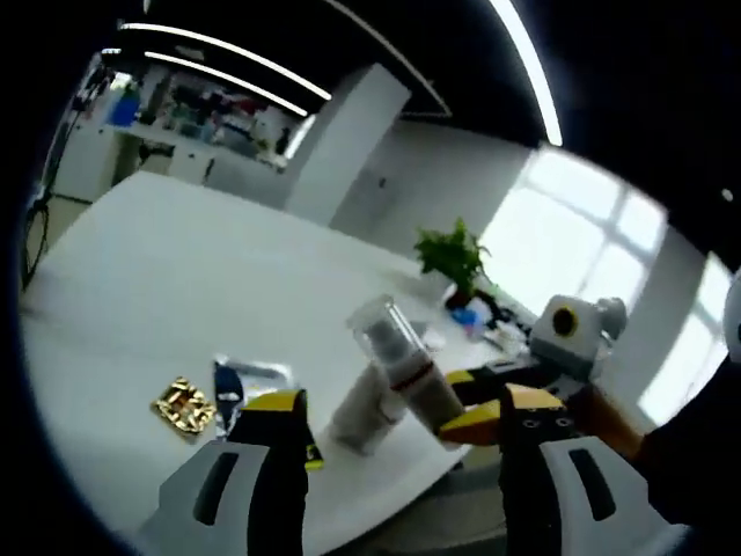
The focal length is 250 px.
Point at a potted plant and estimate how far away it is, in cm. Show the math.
Pixel: (448, 254)
Endpoints: (432, 230), (474, 289)
Size in the image = √((474 − 432)² + (289 − 230)²) = 72 px
Physical size ≈ 33.1 cm
Distance from the camera = focal length × physical size / size in the image = 250 × 33.1 / 72 = 114.9 cm
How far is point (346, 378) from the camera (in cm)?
37.3
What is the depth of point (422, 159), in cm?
281.1
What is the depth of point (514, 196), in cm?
217.2
